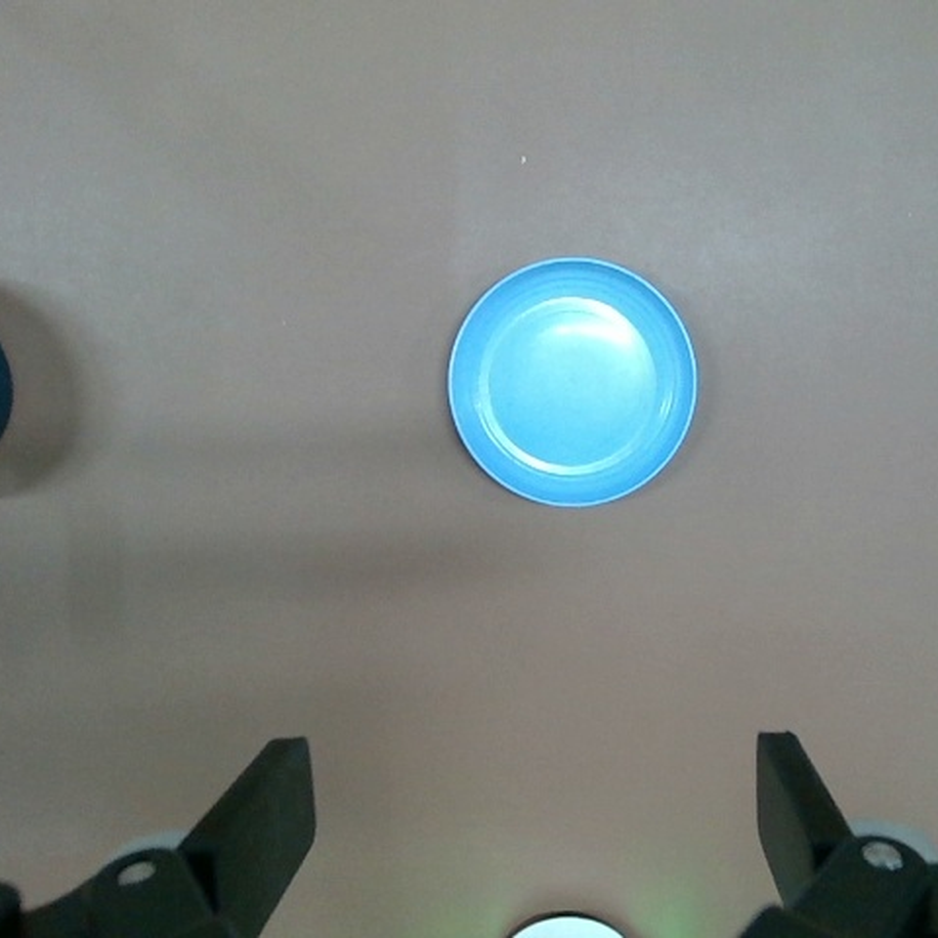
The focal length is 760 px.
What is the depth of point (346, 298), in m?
0.602
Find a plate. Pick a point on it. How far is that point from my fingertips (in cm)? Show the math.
Where the fingertips would meet: pixel (534, 747), depth ≈ 16.4 cm
Plate: pixel (573, 366), depth ≈ 61.2 cm
Ahead = object depth − fingertip depth = 61.2 − 16.4 = 44.8 cm
Right of the fingertips ≈ 0.2 cm
Down from the fingertips ≈ -14.5 cm
Total distance = √(ahead² + right² + down²) = √(44.8² + 0.2² + (-14.5)²) = 47.1 cm
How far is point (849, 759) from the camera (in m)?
0.696
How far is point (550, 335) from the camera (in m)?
0.607
